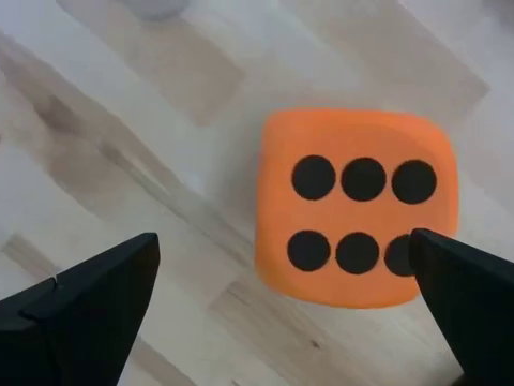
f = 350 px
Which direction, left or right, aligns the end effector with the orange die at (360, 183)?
Right
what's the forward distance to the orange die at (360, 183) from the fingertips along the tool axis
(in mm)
28 mm
